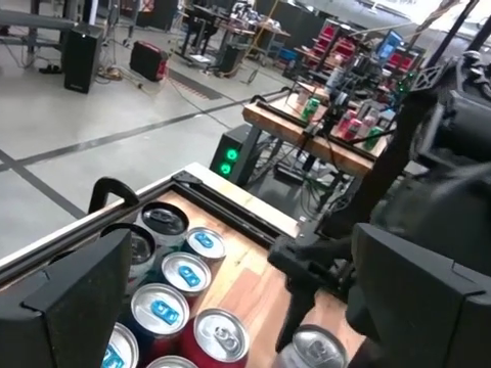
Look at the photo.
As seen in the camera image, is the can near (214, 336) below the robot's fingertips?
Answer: yes
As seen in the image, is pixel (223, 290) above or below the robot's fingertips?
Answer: below
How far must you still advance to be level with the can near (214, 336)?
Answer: 137 mm
